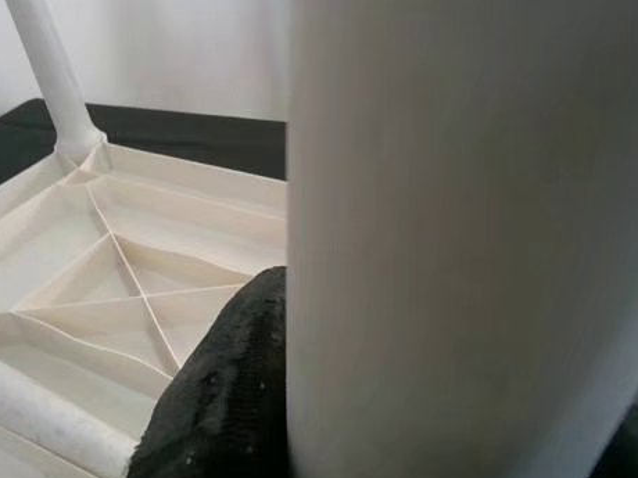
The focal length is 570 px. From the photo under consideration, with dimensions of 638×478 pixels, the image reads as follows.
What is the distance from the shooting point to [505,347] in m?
0.062

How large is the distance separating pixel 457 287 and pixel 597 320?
16mm

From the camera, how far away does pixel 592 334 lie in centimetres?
6.1

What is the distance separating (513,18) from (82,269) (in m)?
0.434

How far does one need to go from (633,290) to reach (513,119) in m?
0.023

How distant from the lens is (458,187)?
5.7 cm

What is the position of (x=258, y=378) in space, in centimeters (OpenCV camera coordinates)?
(-0.7, 1.6, 6.6)

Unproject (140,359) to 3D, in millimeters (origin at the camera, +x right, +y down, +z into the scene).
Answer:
(-110, 75, 361)

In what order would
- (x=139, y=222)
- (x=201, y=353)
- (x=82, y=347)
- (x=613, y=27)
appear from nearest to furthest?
1. (x=613, y=27)
2. (x=201, y=353)
3. (x=82, y=347)
4. (x=139, y=222)

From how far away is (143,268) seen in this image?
1.422 ft

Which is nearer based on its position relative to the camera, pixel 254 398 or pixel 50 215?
pixel 254 398

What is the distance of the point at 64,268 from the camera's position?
0.433 meters

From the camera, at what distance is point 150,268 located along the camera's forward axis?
0.433 metres

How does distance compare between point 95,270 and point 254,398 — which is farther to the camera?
point 95,270

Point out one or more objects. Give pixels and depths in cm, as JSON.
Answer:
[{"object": "leg", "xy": [490, 207], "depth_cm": 5.6}]

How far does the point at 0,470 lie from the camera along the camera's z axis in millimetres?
309

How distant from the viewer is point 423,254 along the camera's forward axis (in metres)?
0.060
